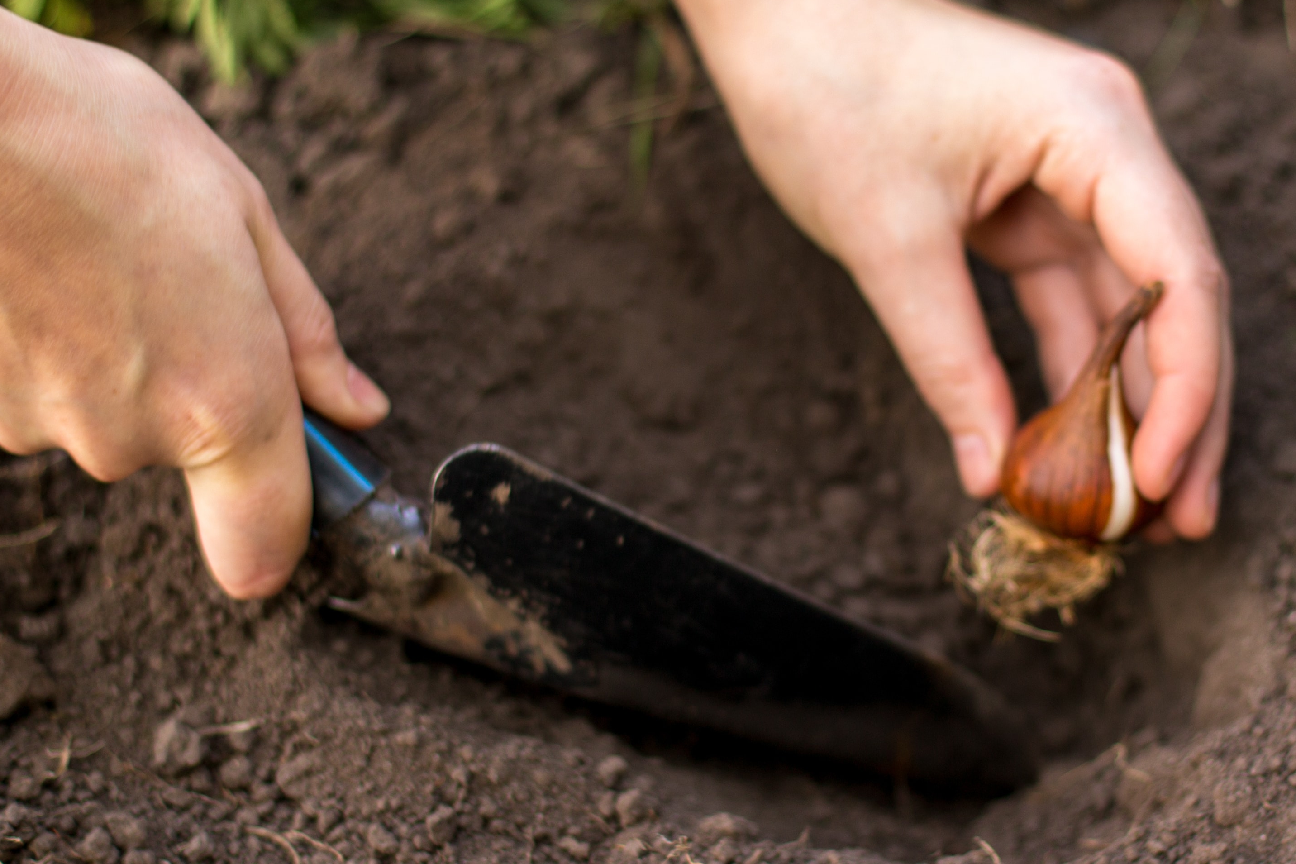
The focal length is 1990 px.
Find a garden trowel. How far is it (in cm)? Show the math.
Pixel: (643, 616)
Edges: (316, 492), (1035, 764)
Span in the image = sqrt((1035 - 316)^2 + (764 - 492)^2) = 769 px
Real span: about 18.0 cm
Depth = focal length * real span / span in the image = 1990 * 18.0 / 769 = 46.6 cm
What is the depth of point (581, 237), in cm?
56.4
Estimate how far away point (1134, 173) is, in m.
0.46
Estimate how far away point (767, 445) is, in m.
0.56
